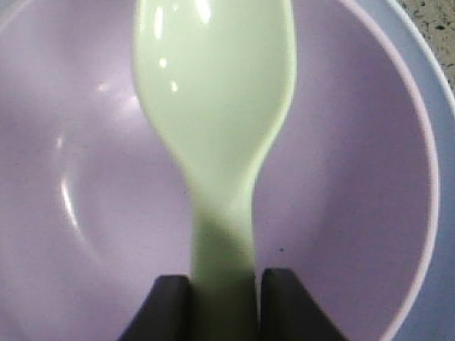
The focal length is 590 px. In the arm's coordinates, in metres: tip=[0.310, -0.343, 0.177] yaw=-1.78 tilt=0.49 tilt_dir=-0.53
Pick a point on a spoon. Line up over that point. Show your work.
Spoon: pixel (215, 52)
Going straight down, the gripper lands at: (222, 310)
Offset right in the image ≈ -0.004 m
Offset up in the image ≈ 0.051 m
Image right, in the arm's axes = (cos(yaw), sin(yaw)) = (cos(-1.78), sin(-1.78)) = (-0.208, -0.978)
Image up, in the arm's axes = (-sin(yaw), cos(yaw)) = (0.978, -0.208)
Move = offset right · image right + offset up · image up = -0.004 · (-0.208, -0.978) + 0.051 · (0.978, -0.208) = (0.051, -0.007) m
Target = tip + move = (0.310, -0.343) + (0.051, -0.007) = (0.361, -0.350) m
Distance to move = √(0.051² + (-0.007)²) = 0.051 m
Already lined up (within 0.02 m)? 0.051 ≥ 0.02, so no
